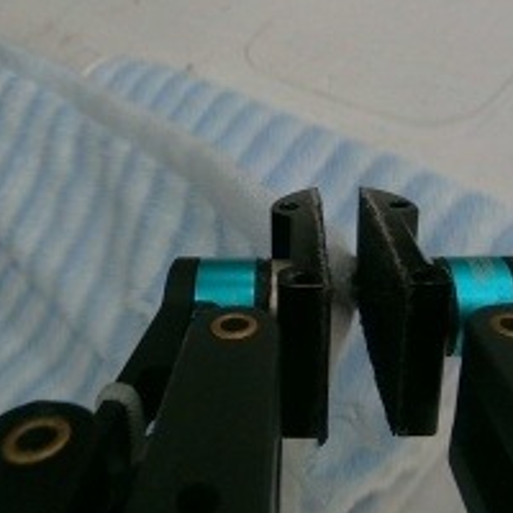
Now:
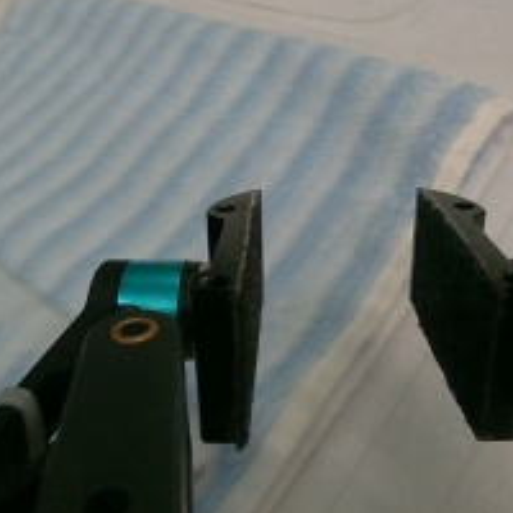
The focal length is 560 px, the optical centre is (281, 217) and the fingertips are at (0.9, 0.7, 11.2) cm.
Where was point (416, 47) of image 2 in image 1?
[477, 157]
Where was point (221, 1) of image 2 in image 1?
[289, 86]
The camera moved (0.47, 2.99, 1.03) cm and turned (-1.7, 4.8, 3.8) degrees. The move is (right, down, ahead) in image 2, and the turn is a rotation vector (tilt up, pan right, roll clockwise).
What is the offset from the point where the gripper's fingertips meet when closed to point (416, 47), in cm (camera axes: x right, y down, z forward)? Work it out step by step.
Match in image 1: (477, 157)
Lens distortion: small
With the camera's turn undone = (477, 157) rotated by (1.7, -4.8, -3.8) degrees = (422, 131)
Shift in y = 131 - 47 = 84 px
Pixels from centre = 131 - 217 = -86 px
Depth = (focal length * move down - pixels from centre * move ahead) / shift = (560 * 2.99 - (-86) * 1.03) / 84 = (1674.4 - (-88.58)) / 84 = 1762.98 / 84 = 21.0 cm
Right of the camera = (x - centre x) * depth / focal length = (416 - 281) * 21.0 / 560 = 5.1 cm
Down from the camera = (y - centre y) * depth / focal length = (47 - 217) * 21.0 / 560 = -6.4 cm
Offset = (right, down, depth) - fingertips = (5.1, -6.4, 21.0) - (0.9, 0.7, 11.2) = (4.2, -7.1, 9.8) cm
Between the fingers? no
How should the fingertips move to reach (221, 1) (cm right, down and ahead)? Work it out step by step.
Match in image 1: (289, 86)
Lens distortion: small
With the camera's turn undone = (289, 86) rotated by (1.7, -4.8, -3.8) degrees = (233, 69)
Shift in y = 69 - 1 = 68 px
Pixels from centre = 69 - 217 = -148 px
Depth = (focal length * move down - pixels from centre * move ahead) / shift = (560 * 2.99 - (-148) * 1.03) / 68 = (1674.4 - (-152.44)) / 68 = 1826.84 / 68 = 26.9 cm
Right of the camera = (x - centre x) * depth / focal length = (221 - 281) * 26.9 / 560 = -2.9 cm
Down from the camera = (y - centre y) * depth / focal length = (1 - 217) * 26.9 / 560 = -10.4 cm
Offset = (right, down, depth) - fingertips = (-2.9, -10.4, 26.9) - (0.9, 0.7, 11.2) = (-3.8, -11.1, 15.7) cm
Between the fingers? no
